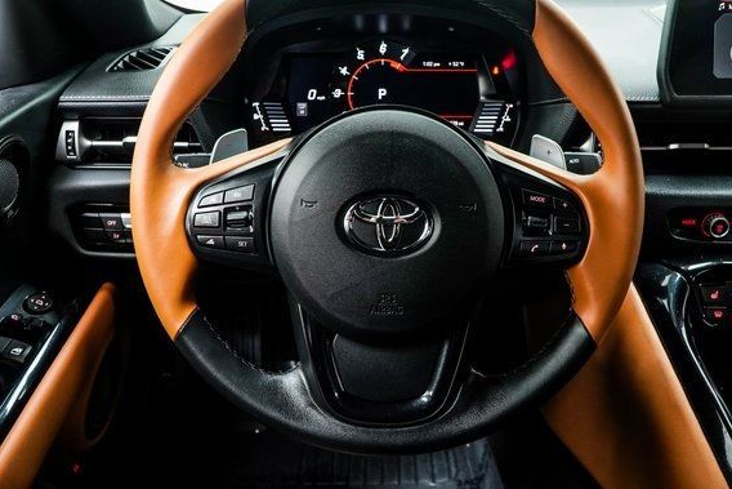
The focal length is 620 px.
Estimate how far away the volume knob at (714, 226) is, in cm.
56.6
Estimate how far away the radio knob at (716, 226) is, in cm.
56.6
